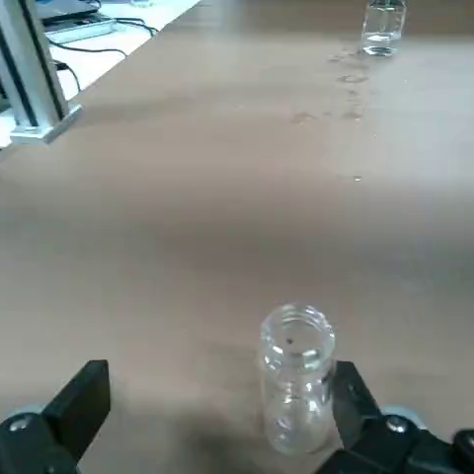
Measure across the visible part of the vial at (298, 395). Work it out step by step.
True size ~ 6.6 cm
Opposite edges: (295, 304), (301, 454)
Apparent size = sqrt((301 - 295)**2 + (454 - 304)**2) = 150 px
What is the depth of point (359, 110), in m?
0.432
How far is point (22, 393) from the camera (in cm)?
18.6
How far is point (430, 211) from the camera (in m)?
0.288
